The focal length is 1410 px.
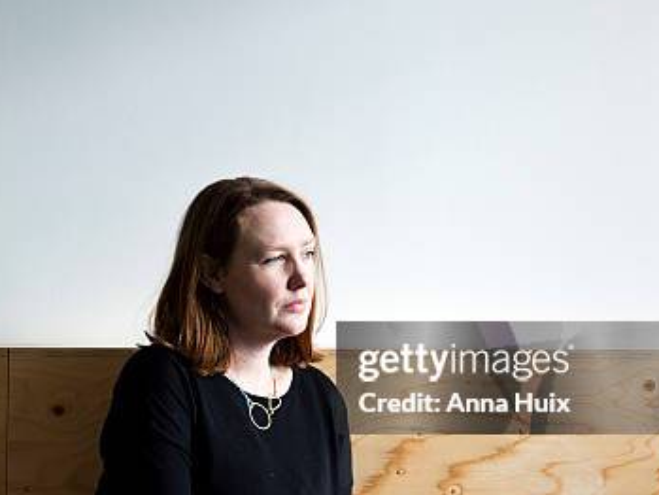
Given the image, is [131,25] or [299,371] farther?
[131,25]

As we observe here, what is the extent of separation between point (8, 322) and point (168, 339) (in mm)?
640

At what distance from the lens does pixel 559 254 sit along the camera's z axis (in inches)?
107

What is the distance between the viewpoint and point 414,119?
270cm

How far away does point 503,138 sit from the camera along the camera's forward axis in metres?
2.71

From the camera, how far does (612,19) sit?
273 cm

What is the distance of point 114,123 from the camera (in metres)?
2.66

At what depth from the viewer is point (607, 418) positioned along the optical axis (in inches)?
96.2

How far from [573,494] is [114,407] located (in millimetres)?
832

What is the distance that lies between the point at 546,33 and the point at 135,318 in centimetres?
96

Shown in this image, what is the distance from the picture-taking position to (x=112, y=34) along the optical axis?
105 inches

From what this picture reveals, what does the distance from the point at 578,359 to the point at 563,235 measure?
1.07 ft

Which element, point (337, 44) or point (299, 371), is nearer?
point (299, 371)

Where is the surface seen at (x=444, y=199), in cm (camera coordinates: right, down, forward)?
(22, -9, 270)

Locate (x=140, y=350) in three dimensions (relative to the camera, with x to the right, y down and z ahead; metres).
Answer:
(-0.28, 0.15, 2.10)

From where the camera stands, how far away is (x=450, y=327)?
2.65 meters

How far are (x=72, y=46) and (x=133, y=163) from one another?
253 mm

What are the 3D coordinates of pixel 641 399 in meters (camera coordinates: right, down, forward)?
(0.53, 0.26, 2.45)

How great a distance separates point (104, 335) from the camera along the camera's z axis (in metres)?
2.65

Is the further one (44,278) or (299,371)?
(44,278)

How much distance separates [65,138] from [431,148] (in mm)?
699
